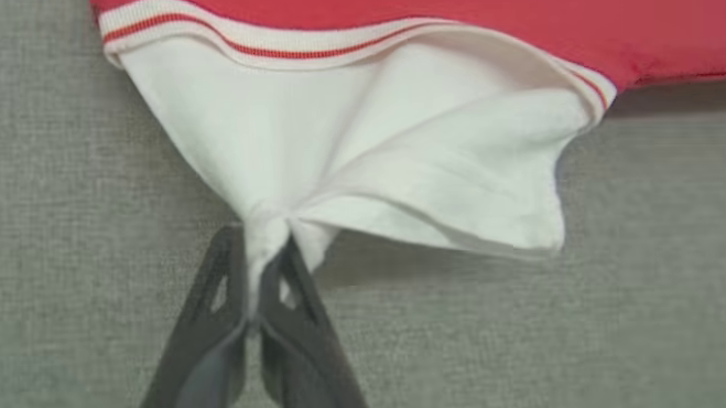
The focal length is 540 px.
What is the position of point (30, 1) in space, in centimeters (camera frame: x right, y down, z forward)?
(-10.8, -6.8, 15.8)

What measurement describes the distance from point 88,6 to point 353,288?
0.127 metres

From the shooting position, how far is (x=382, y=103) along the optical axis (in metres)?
0.164

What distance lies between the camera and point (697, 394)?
199 mm

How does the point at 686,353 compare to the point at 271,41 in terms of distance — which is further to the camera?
the point at 686,353

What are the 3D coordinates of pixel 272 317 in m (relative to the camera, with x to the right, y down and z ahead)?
(-0.013, 0.017, 0.080)

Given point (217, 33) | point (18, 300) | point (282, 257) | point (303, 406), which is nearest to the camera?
point (303, 406)

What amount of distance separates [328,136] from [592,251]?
0.333 feet

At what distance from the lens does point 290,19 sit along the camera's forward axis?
18.0 centimetres

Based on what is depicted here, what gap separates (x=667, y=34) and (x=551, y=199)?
0.118 meters

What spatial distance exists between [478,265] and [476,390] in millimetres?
38

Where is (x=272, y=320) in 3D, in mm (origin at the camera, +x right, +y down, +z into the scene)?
(-13, 17, 80)

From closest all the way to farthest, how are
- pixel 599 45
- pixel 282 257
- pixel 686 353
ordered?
pixel 282 257
pixel 686 353
pixel 599 45

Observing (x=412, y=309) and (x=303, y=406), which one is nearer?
(x=303, y=406)

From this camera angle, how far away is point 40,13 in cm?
15.7

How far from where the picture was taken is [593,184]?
21.0cm

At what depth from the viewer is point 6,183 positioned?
134 mm

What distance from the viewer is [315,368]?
0.073m

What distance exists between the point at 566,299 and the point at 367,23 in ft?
0.365

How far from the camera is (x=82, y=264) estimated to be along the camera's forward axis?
0.444 feet

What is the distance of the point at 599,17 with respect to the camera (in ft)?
0.777

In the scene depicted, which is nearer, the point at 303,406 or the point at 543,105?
the point at 303,406

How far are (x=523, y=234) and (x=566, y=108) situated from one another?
0.143ft
